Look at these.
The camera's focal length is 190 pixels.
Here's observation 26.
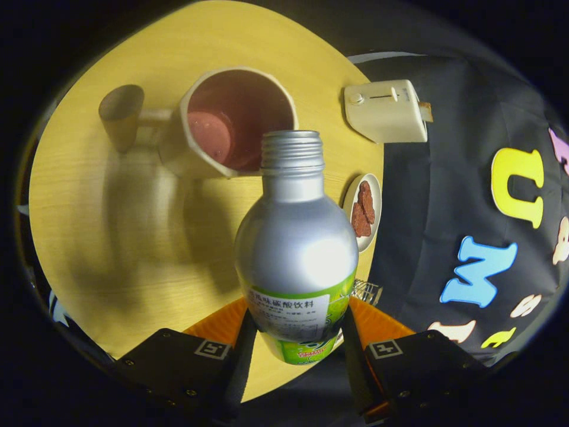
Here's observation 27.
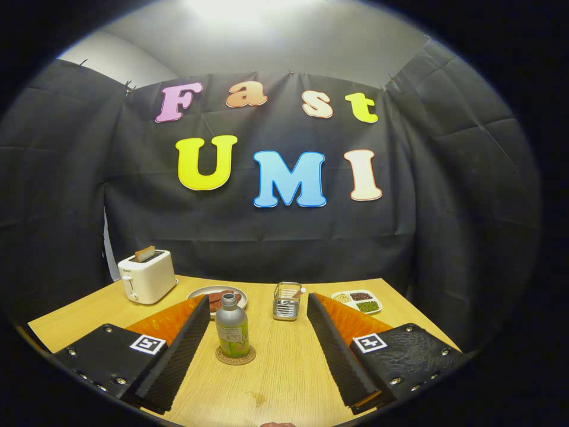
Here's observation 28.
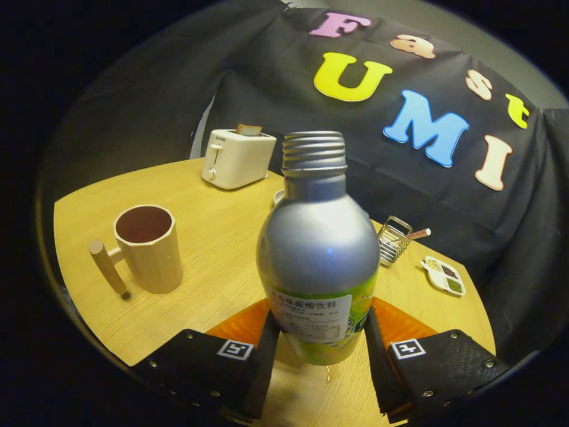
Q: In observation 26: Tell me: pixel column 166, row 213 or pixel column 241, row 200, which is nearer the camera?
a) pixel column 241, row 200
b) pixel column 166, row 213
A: b) pixel column 166, row 213
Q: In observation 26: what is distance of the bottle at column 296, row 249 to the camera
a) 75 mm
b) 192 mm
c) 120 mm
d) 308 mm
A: a) 75 mm
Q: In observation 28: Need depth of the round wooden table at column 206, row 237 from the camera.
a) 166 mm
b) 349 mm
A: b) 349 mm
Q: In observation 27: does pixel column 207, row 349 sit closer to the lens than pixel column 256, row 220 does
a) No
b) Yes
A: b) Yes
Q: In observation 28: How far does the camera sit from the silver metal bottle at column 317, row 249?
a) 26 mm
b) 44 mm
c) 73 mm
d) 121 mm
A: c) 73 mm
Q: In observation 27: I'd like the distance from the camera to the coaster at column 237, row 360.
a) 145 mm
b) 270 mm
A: b) 270 mm
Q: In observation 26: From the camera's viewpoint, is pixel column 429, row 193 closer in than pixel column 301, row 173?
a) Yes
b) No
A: b) No
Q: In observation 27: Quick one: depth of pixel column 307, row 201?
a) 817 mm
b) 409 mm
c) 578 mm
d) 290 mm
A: a) 817 mm
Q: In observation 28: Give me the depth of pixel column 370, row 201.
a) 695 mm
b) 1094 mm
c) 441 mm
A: a) 695 mm
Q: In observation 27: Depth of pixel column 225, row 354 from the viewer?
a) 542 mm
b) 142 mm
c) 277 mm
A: c) 277 mm
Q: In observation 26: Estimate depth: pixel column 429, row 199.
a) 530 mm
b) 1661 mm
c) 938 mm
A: a) 530 mm
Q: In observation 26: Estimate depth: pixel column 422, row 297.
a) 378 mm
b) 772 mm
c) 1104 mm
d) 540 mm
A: d) 540 mm
